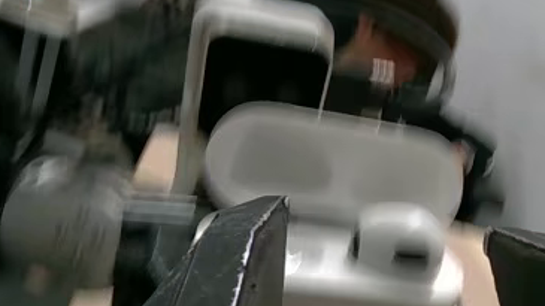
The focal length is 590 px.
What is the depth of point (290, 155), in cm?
16.5
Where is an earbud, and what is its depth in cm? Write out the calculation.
Position in the image: (399, 242)
Opposite edges: (358, 227), (444, 254)
Apparent size = √((444 - 358)² + (254 - 227)²) = 90 px
True size ≈ 2.0 cm
Depth = focal length × true size / apparent size = 590 × 2.0 / 90 = 13.1 cm
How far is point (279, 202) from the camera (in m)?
0.090
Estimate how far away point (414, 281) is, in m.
0.126
